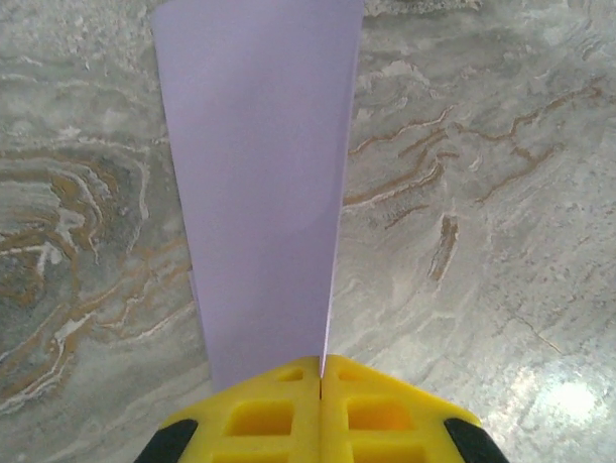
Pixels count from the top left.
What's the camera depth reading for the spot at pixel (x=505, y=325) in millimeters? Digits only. 124
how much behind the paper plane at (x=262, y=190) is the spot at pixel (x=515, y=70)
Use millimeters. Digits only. 31
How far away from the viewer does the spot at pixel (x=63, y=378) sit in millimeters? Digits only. 106
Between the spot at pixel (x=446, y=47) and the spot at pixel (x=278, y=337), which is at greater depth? spot at pixel (x=446, y=47)
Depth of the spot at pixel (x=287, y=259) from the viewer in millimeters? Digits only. 125
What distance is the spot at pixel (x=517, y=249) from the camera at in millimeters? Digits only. 134
